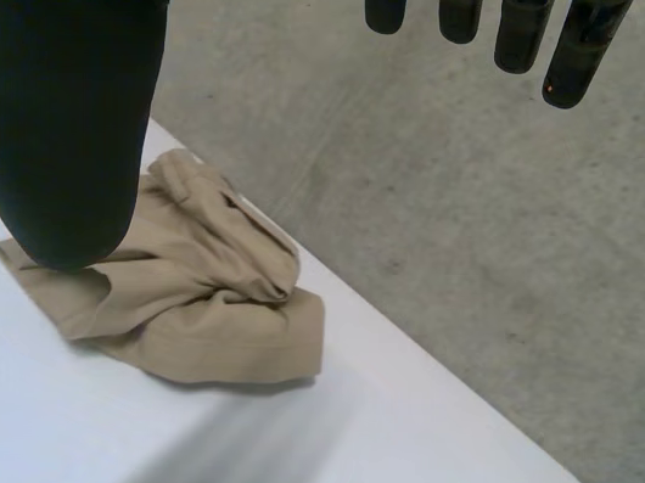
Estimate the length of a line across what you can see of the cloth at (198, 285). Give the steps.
Physical size ≈ 20.6 cm
Edge pixels: (91, 344), (286, 238)
Apparent size = √((286 − 91)² + (344 − 238)²) = 222 px
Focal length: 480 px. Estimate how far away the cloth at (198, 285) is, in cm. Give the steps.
Distance = focal length × physical size ÷ apparent size = 480 × 20.6 ÷ 222 = 44.5 cm
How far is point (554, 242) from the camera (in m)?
0.673
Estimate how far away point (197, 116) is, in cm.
82.6
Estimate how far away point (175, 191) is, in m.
0.486
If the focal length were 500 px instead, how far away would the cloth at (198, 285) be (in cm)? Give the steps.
Distance = focal length × physical size ÷ apparent size = 500 × 20.6 ÷ 222 = 46.4 cm
